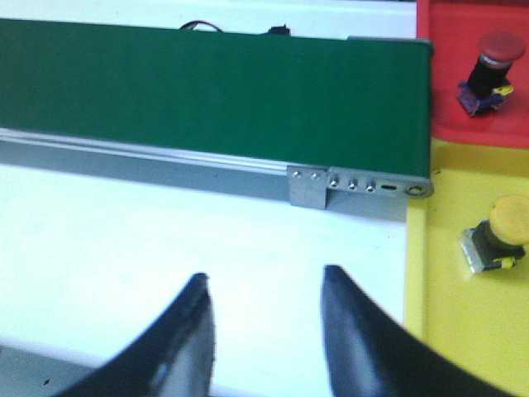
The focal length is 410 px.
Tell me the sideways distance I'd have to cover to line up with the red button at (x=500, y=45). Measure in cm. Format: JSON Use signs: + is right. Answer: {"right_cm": 20.3}
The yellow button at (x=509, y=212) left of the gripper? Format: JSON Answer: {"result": false}
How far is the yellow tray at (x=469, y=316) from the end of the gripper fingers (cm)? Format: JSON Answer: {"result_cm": 27.0}
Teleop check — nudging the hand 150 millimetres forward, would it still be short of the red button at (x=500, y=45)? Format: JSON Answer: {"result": true}
